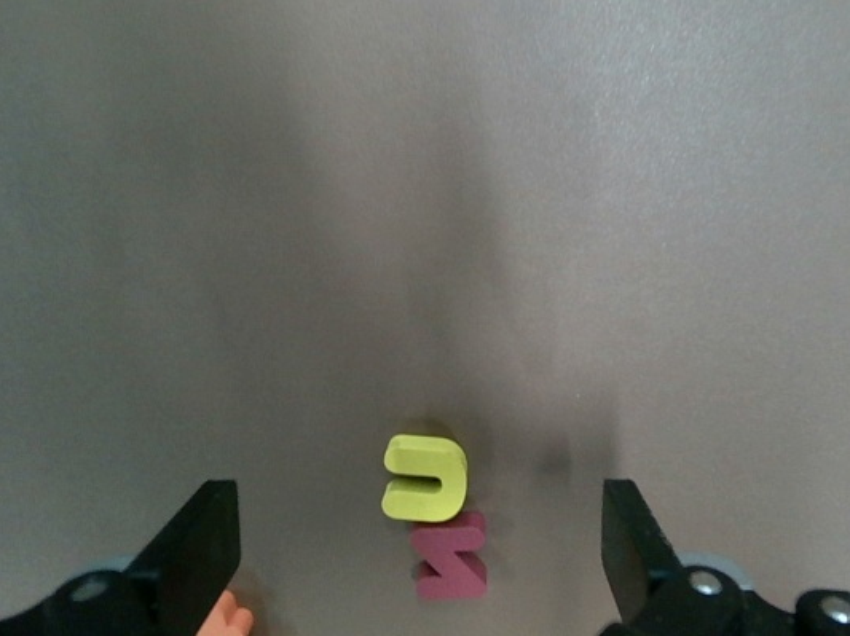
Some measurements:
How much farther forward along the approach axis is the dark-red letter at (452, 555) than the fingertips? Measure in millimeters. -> 17
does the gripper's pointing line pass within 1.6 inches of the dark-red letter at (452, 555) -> yep
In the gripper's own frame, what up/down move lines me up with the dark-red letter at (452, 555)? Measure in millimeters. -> down 27
